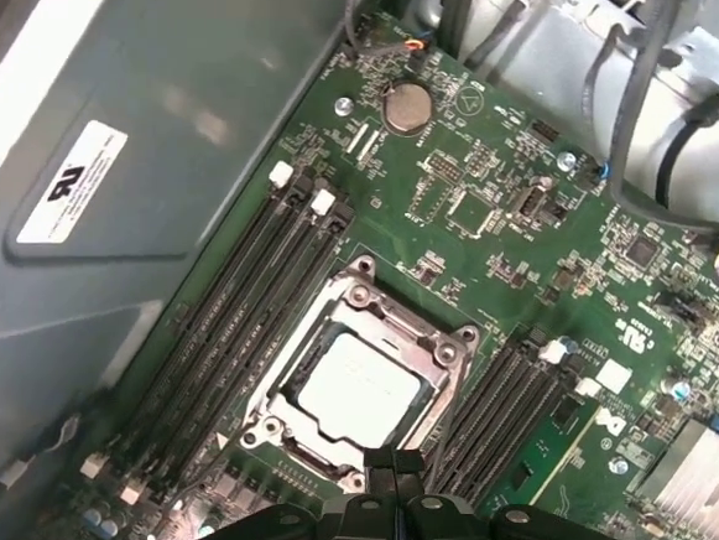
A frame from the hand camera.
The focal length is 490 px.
[request] Which is nearer to us in this shot, point (35,235) or point (479,446)?
[reply] Point (35,235).
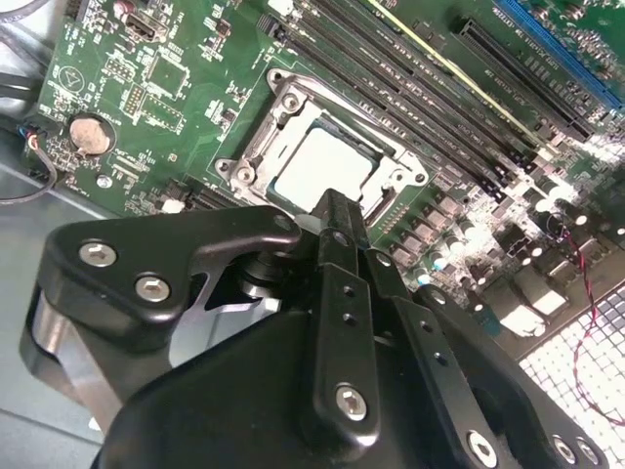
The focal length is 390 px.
[request] Which is nearer to us in this shot, point (408,150) or point (260,360)?
[reply] Point (260,360).
